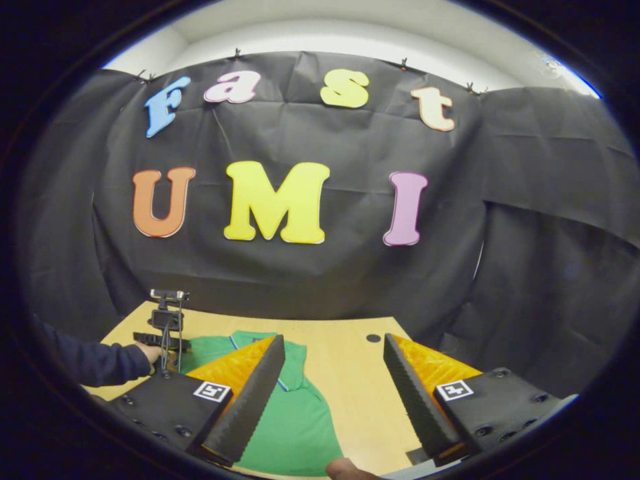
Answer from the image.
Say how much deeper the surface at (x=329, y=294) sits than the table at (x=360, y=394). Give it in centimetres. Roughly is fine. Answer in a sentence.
The difference in camera distance, the surface at (x=329, y=294) minus the table at (x=360, y=394), is 38cm.
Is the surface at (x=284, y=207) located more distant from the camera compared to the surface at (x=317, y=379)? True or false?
true
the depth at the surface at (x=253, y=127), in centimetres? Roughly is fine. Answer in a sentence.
In camera coordinates, the surface at (x=253, y=127) has a depth of 68cm.
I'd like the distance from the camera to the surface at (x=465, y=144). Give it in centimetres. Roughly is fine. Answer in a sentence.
From the viewpoint of this photo, the surface at (x=465, y=144) is 70cm away.
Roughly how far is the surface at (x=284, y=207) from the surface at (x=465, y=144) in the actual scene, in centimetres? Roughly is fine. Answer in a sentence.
distance from the surface at (x=284, y=207) to the surface at (x=465, y=144) is roughly 85cm
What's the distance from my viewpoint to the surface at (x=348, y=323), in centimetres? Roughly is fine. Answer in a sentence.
The depth of the surface at (x=348, y=323) is 79cm.
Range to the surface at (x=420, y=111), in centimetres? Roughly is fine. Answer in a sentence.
From the lens, the surface at (x=420, y=111) is about 72cm away.
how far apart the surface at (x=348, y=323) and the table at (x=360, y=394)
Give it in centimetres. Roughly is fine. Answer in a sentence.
The table at (x=360, y=394) lies at a distance from the surface at (x=348, y=323) of about 39cm.
